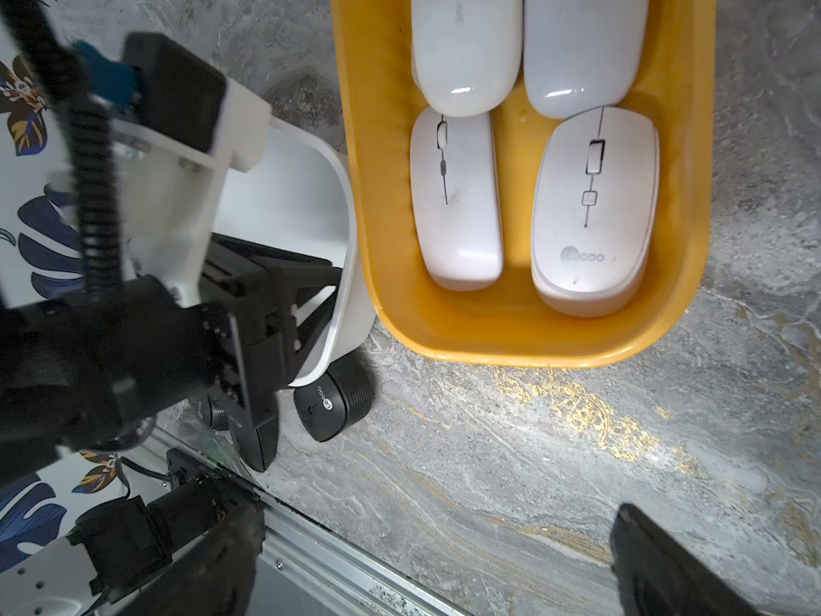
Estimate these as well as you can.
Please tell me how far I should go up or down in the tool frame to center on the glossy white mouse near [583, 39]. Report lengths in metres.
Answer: 0.122 metres up.
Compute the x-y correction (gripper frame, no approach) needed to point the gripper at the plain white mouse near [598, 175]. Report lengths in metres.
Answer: 0.078 metres right, then 0.066 metres up.
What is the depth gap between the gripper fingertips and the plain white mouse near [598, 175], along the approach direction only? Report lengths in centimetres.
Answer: 13.4 centimetres.
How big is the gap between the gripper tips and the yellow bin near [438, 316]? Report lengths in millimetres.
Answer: 148 millimetres.
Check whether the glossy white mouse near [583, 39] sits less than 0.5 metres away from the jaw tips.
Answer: Yes.
